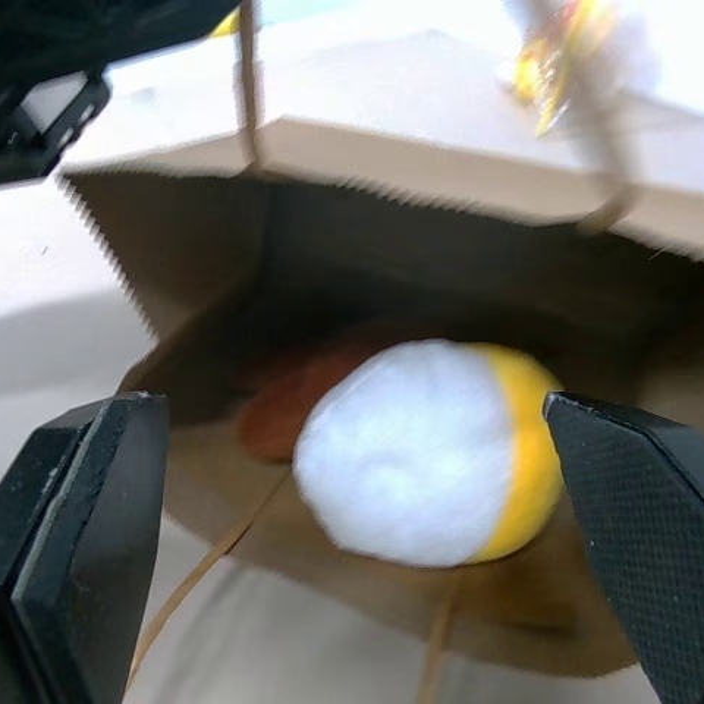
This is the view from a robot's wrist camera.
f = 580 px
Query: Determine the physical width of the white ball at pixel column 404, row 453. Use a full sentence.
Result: A grasp on the white ball at pixel column 404, row 453 requires a jaw opening of about 5.9 centimeters.
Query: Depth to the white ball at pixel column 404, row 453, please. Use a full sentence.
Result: The depth at the white ball at pixel column 404, row 453 is 15.4 centimeters.
